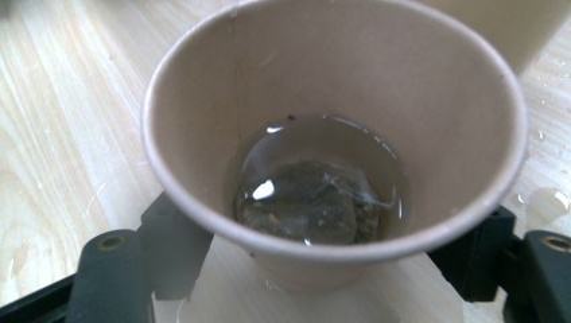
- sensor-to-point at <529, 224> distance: 12.5cm
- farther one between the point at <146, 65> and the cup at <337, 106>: the point at <146, 65>
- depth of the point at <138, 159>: 15.5cm
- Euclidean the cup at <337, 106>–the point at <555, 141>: 12.4cm
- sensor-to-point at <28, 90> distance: 19.2cm
